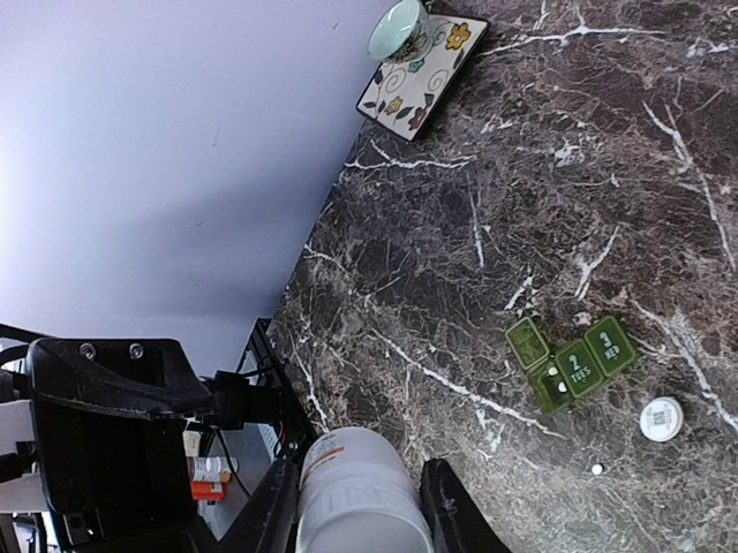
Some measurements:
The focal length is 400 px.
Of the spot at (597, 55) and the white pill bottle seen at (352, 478), the lower depth value goes to the white pill bottle seen at (352, 478).
Of the spot at (522, 431) and the spot at (590, 429), the lower depth value goes to the spot at (590, 429).
Of the spot at (273, 490) and the spot at (668, 103), the lower depth value goes to the spot at (273, 490).
Of the spot at (521, 535) and the spot at (661, 417), the lower depth value goes to the spot at (661, 417).
Straight-line distance, the spot at (661, 417) to the white pill bottle seen at (352, 478): 0.215 m.
The distance from the spot at (590, 429) to the spot at (521, 535) is 0.112 m.
